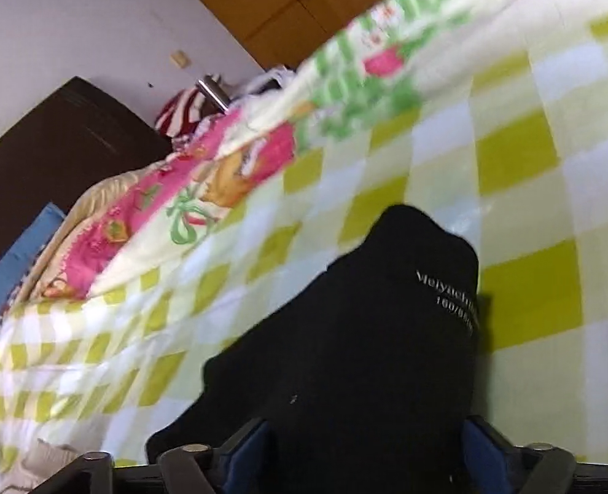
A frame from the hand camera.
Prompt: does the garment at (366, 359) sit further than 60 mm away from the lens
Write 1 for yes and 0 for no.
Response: 1

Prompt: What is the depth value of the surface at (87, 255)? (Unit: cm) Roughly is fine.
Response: 94 cm

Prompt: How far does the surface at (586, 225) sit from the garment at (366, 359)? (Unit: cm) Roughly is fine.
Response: 14 cm

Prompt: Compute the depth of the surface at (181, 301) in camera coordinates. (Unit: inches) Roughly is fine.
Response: 20 in

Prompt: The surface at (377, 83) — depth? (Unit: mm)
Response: 467 mm

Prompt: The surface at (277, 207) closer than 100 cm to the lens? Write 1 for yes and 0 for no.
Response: 1

